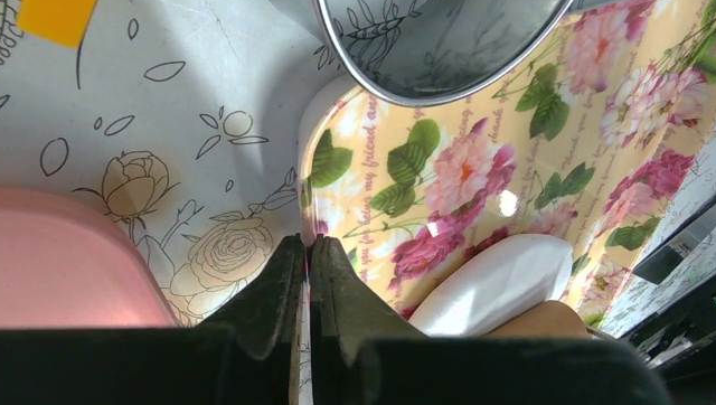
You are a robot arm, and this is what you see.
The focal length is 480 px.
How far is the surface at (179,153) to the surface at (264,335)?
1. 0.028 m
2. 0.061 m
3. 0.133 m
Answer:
2.
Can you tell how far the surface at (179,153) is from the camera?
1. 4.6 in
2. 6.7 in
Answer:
1.
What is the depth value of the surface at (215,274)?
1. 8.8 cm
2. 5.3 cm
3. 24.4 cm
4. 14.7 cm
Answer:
4.
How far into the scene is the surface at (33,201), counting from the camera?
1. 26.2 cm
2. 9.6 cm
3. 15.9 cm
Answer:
2.
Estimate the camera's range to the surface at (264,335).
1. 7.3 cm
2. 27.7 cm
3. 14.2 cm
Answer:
1.
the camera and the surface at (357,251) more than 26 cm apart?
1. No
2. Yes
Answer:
1.
